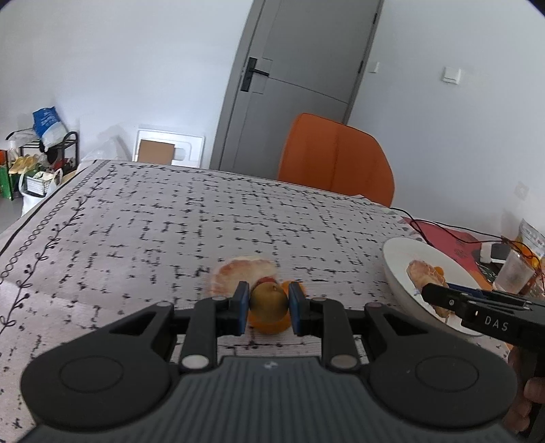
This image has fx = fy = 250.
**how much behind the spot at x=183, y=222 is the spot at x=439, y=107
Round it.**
Roughly 60 cm.

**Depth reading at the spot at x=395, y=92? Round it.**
That's 121 cm.

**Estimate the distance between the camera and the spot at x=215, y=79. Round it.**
The depth is 138 cm.

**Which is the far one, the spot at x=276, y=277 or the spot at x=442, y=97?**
The spot at x=442, y=97 is further away.

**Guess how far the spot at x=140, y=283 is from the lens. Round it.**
Close to 20 cm.

